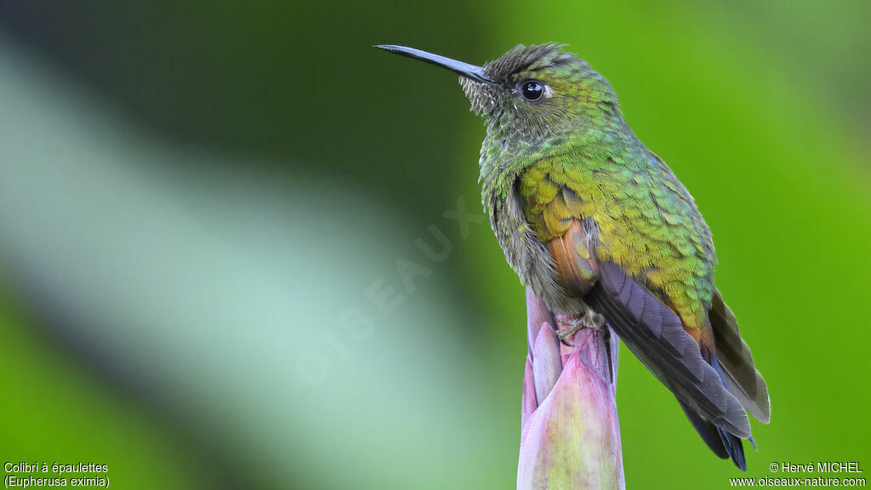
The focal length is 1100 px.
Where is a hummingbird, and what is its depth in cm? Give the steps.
Pixel: (609, 232)
Opposite edges: (407, 47), (752, 441)
Span in pixels = √((752 − 407)² + (441 − 47)²) = 524 px
Real span ≈ 8.3 cm
Depth = focal length × real span ÷ span in pixels = 1100 × 8.3 ÷ 524 = 17.4 cm
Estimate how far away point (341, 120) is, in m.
0.239
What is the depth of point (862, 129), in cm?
23.7
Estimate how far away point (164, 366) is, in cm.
22.5
